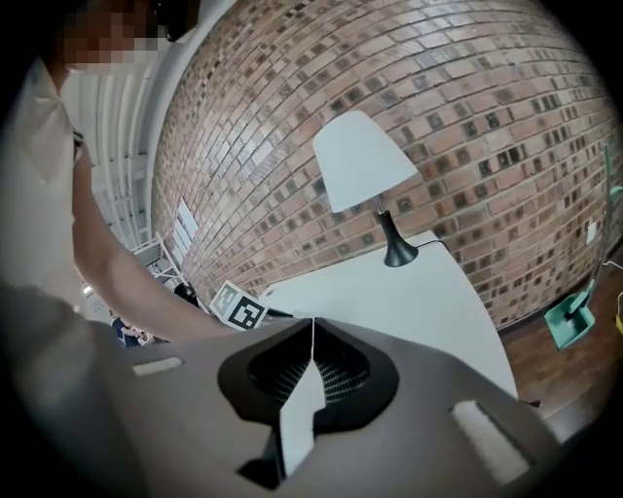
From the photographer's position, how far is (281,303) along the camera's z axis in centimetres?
53.0

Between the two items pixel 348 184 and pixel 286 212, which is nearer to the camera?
pixel 348 184

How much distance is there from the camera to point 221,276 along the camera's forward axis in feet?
3.626

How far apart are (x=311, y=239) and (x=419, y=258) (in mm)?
393

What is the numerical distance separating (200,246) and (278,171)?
102.7 cm

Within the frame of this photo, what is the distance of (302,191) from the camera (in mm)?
521

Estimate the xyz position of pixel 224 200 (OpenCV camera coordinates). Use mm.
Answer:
(-482, -249, 712)

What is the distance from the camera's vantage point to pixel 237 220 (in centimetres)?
73.0

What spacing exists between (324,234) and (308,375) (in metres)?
0.450

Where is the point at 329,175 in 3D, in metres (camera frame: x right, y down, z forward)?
(0.036, -0.153, 0.297)

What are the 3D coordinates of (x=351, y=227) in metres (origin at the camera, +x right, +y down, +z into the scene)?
(0.138, -0.068, 0.505)

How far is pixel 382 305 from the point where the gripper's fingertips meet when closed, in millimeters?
228

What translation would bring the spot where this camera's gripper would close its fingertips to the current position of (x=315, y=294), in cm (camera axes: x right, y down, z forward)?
(1.7, 10.2, 35.5)

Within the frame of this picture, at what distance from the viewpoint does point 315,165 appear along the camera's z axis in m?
0.461

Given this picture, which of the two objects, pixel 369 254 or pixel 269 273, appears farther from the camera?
pixel 269 273

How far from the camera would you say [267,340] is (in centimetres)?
7.0

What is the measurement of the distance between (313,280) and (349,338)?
0.500 m

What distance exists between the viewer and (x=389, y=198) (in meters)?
0.414

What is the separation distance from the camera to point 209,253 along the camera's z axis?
3.370ft

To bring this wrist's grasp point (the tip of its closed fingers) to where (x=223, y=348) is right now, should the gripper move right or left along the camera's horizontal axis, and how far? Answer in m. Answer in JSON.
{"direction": "left", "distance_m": 0.037}

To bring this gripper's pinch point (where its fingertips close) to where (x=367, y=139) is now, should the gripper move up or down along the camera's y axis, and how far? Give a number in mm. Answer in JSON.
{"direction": "up", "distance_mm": 250}

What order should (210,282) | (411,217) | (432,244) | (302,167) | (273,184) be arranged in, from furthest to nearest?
(210,282) → (273,184) → (302,167) → (411,217) → (432,244)

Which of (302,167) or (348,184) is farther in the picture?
(302,167)

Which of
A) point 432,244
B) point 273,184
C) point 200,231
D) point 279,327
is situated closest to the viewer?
point 279,327

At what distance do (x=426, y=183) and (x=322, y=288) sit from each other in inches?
18.15

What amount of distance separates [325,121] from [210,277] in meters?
1.499

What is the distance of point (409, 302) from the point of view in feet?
0.758
